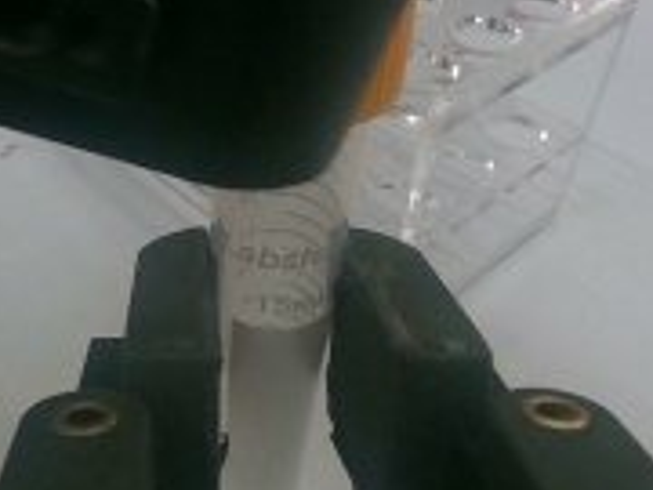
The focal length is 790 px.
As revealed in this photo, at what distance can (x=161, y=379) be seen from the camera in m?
0.073

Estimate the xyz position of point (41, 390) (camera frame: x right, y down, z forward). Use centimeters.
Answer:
(-7.5, 3.8, 19.7)

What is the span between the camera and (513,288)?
0.237m

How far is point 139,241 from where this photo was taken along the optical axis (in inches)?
9.43

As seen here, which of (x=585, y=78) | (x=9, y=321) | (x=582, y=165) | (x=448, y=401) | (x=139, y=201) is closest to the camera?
(x=448, y=401)

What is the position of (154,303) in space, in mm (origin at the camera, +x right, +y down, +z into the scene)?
(-19, 6, 83)

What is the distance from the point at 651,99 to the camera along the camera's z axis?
31.3cm

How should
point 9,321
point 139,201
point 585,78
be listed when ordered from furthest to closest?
1. point 585,78
2. point 139,201
3. point 9,321

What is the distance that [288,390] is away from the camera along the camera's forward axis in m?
0.097

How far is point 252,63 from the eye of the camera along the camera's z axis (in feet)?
0.179

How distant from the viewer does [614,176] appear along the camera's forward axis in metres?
0.278

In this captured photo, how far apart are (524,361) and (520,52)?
80 millimetres

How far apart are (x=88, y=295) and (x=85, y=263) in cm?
1.3

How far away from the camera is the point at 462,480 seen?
3.14 inches

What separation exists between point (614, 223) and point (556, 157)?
0.103 ft

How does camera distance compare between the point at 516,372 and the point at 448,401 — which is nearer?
the point at 448,401

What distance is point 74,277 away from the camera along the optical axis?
8.91 inches

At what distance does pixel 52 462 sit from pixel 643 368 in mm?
189

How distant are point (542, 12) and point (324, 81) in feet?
0.543

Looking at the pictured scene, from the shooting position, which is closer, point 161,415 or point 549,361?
point 161,415

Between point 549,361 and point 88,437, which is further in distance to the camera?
point 549,361

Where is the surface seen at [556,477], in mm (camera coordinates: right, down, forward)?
(18, 19, 66)
